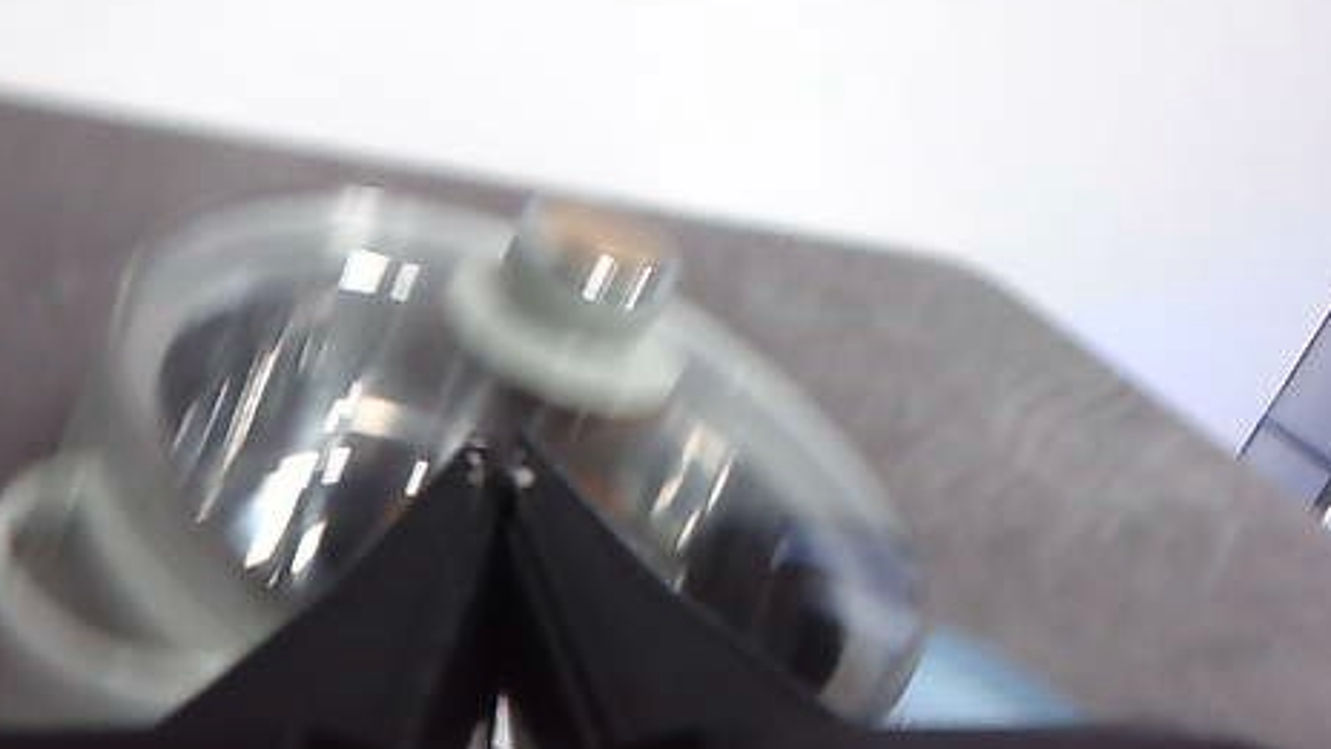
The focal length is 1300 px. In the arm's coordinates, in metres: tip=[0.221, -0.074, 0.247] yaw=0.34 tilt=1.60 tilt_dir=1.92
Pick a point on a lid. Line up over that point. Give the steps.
Lid: pixel (308, 348)
Spot straight below the gripper: below the picture
Offset right in the picture ~ -0.021 m
Offset up in the picture ~ 0.247 m
Picture right, in the arm's axes = (cos(yaw), sin(yaw)) = (cos(0.34), sin(0.34)) = (0.943, 0.333)
Picture up, in the arm's axes = (-sin(yaw), cos(yaw)) = (-0.333, 0.943)
Move = offset right * picture right + offset up * picture up = -0.021 * (0.943, 0.333) + 0.247 * (-0.333, 0.943) = (-0.102, 0.226) m
Goal = tip + move = (0.221, -0.074) + (-0.102, 0.226) = (0.119, 0.152) m
Length of the move = sqrt((-0.102)**2 + 0.226**2) = 0.248 m
Lined up already (within 0.02 m)? 0.248 >= 0.02, so no
